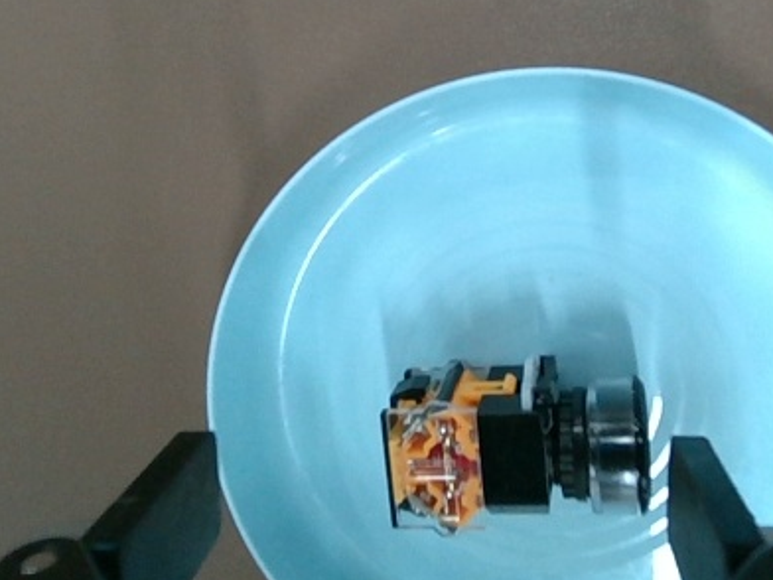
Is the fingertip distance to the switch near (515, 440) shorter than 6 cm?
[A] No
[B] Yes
B
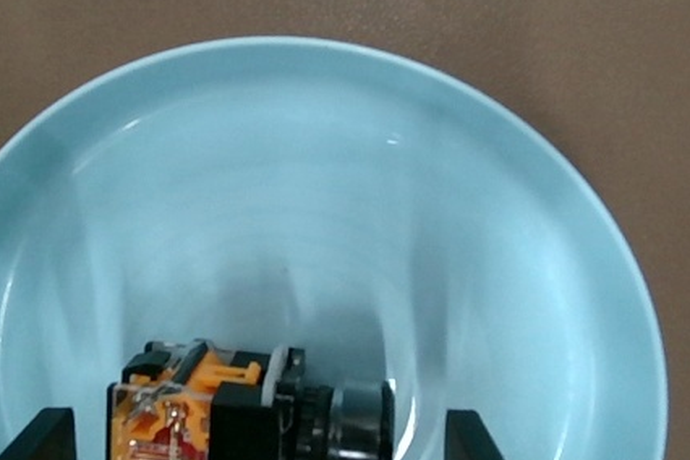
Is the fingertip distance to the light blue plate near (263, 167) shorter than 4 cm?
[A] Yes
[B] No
B
